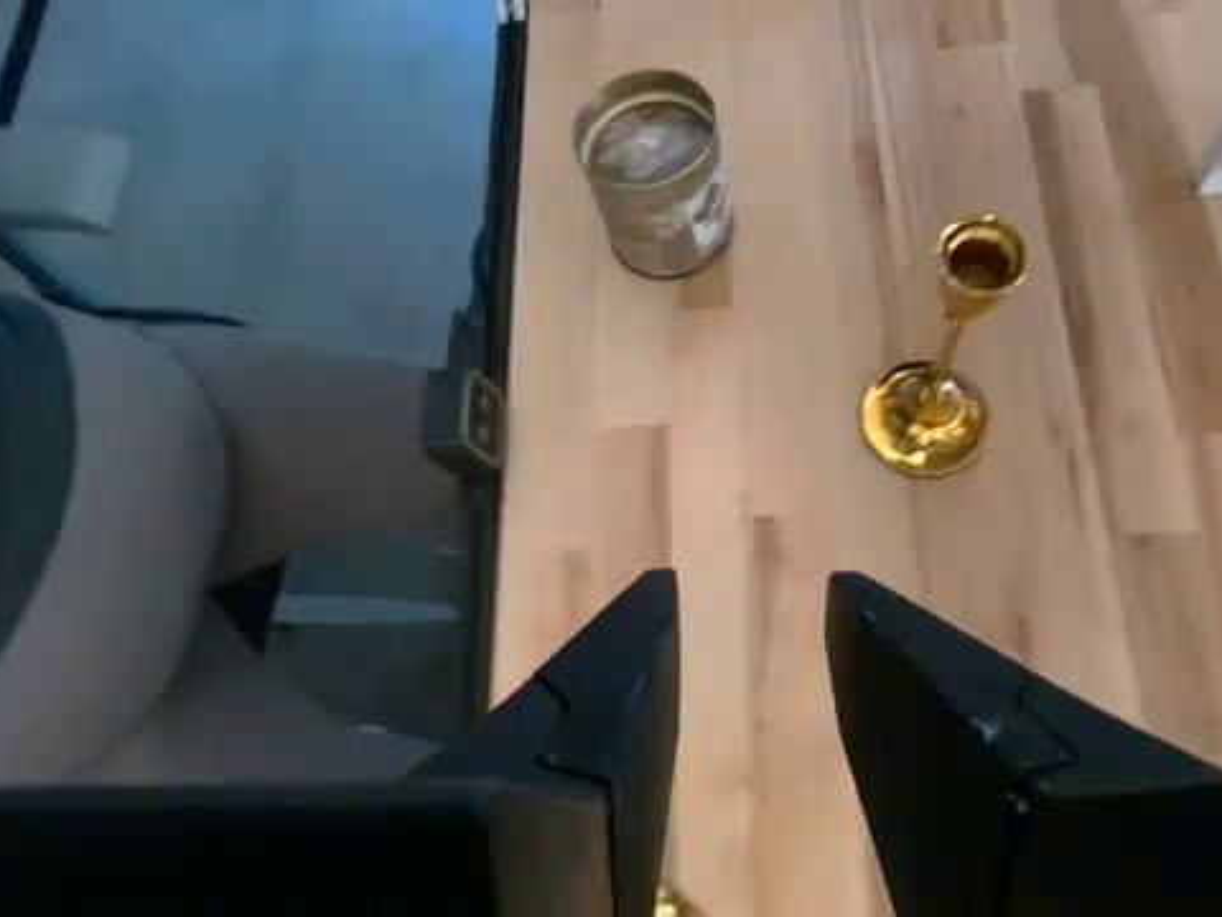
(1) Looking at the picture, what's the actual width of the metal candle tin at (647,143)?
Solution: About 2.6 in.
(2) The brass candlestick at (922,411) is how far from the camera?
Solution: 17.1 in, roughly.
